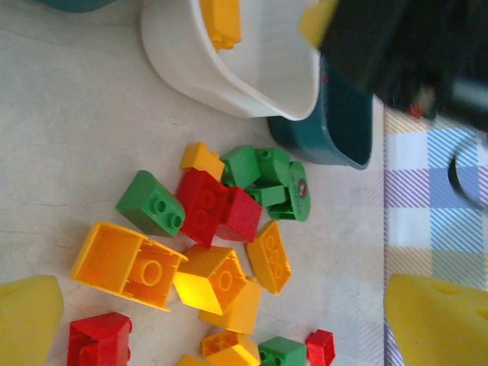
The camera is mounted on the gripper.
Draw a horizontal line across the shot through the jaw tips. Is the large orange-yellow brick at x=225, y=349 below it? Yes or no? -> yes
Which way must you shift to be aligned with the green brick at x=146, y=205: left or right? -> left
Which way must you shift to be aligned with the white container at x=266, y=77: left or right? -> right
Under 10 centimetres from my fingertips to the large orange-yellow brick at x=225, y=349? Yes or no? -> no
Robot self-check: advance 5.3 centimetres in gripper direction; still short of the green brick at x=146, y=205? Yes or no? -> yes
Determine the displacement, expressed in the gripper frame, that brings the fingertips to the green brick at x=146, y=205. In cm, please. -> 4.3 centimetres left, 2.9 centimetres down, 9.2 centimetres forward
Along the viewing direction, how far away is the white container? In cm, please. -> 32.0 centimetres
